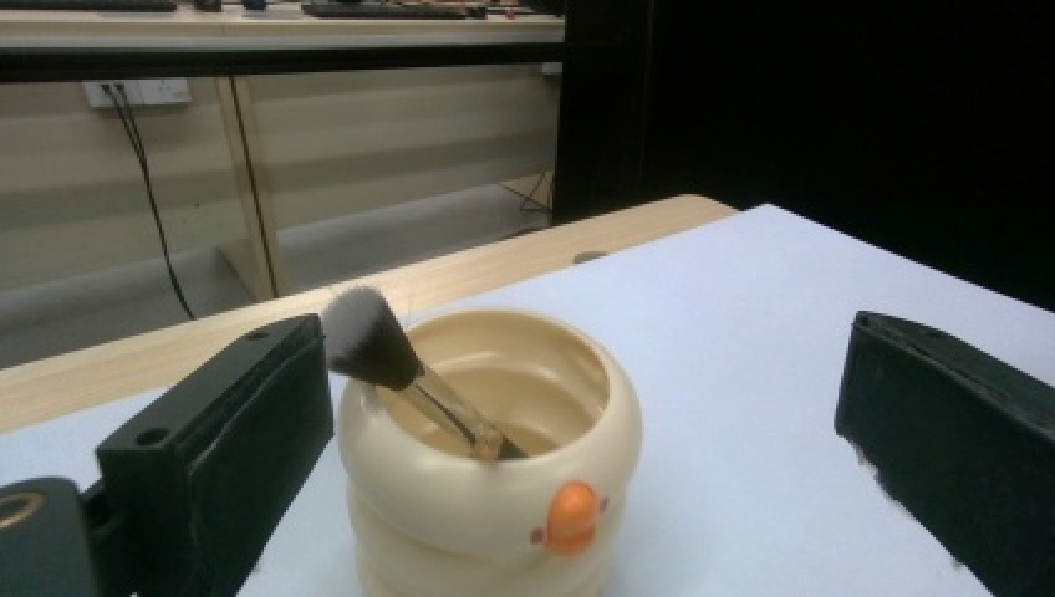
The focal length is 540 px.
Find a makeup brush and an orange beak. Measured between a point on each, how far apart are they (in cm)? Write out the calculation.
Makeup brush: pixel (376, 349), depth ≈ 16.2 cm
Orange beak: pixel (573, 516), depth ≈ 14.9 cm
Gap in the image plane ≈ 7.3 cm
Depth gap = 16.2 - 14.9 = 1.3 cm
Total distance = √(gap in the image plane² + depth gap²) = √(7.3² + 1.3²) = 7.4 cm
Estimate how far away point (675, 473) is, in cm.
27.8
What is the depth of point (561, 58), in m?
1.244
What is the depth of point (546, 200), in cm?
209.0
